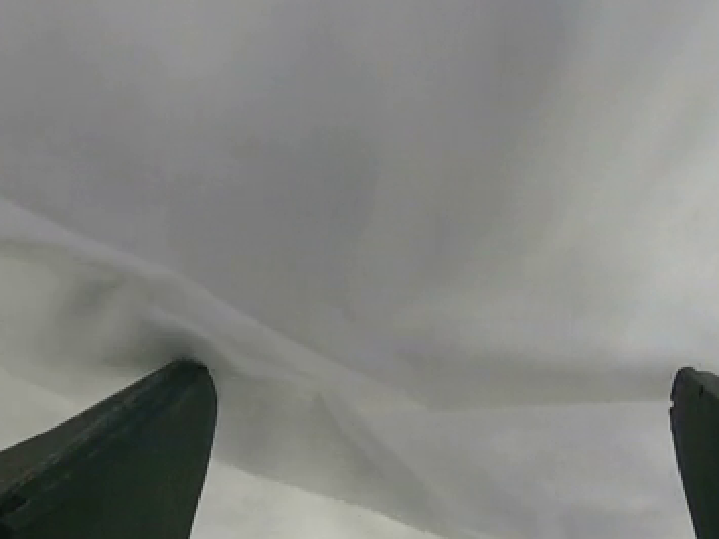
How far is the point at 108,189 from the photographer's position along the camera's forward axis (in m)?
0.17

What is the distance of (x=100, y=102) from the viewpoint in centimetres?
16.7

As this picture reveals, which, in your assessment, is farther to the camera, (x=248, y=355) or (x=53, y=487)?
(x=248, y=355)

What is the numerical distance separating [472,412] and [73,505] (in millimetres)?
115

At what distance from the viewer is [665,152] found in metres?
0.18

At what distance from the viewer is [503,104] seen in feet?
0.58

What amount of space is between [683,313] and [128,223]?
5.28 inches

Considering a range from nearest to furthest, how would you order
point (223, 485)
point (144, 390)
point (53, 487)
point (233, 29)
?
point (53, 487)
point (144, 390)
point (233, 29)
point (223, 485)

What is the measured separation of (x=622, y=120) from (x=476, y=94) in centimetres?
3.6

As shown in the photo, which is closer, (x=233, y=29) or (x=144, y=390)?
(x=144, y=390)

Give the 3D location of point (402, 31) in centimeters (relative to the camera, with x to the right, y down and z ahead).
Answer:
(0.9, -5.0, 16.9)

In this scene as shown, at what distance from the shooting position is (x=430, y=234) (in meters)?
0.18

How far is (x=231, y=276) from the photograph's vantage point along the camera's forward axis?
0.588ft

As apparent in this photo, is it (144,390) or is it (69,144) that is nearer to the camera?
(144,390)

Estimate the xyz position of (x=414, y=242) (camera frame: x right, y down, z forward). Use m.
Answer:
(0.013, -0.006, 0.182)

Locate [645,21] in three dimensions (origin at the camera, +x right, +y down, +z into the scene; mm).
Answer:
(64, -56, 174)

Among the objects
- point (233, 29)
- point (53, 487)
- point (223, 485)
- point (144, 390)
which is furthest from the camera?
point (223, 485)

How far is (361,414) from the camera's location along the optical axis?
0.628 ft

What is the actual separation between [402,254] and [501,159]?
0.03 metres

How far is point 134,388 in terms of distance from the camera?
0.452 feet

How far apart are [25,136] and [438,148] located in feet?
0.28

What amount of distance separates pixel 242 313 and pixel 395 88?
6.0 centimetres

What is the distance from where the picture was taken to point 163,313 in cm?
17.9
